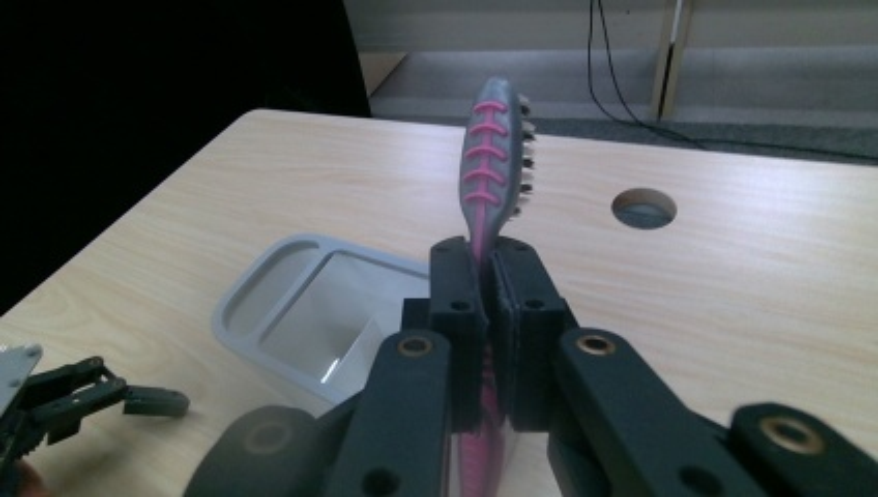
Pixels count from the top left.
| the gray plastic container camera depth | 263 mm |
